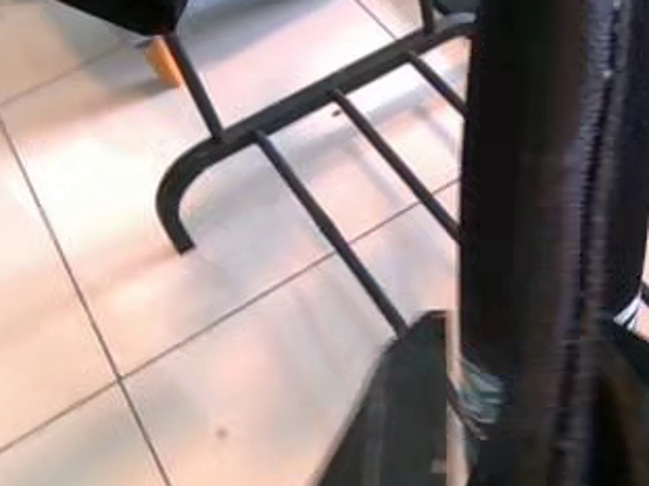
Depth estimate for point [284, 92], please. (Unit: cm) 111.9 cm
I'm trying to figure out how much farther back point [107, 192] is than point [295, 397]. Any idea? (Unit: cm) 20.5 cm
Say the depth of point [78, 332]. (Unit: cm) 97.9 cm
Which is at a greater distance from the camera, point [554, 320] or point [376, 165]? point [376, 165]
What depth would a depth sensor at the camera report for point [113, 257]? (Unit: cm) 102.1 cm
